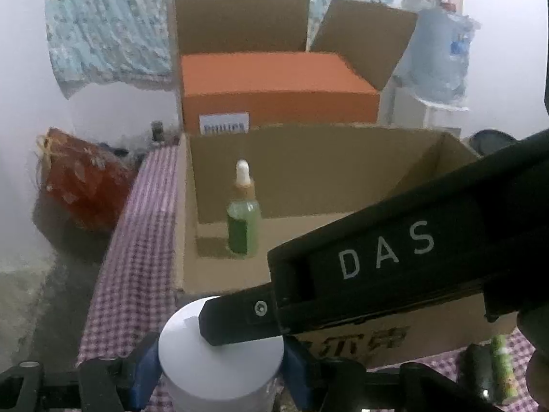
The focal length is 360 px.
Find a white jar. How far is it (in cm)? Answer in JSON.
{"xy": [219, 366], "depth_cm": 11.5}
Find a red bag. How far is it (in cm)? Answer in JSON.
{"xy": [81, 180], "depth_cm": 91.7}
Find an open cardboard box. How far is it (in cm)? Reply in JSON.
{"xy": [317, 151], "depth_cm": 35.5}
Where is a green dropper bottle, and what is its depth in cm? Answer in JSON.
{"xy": [243, 219], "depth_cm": 32.6}
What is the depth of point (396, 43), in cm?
60.0
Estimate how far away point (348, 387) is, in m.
0.087
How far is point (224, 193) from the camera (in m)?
0.377
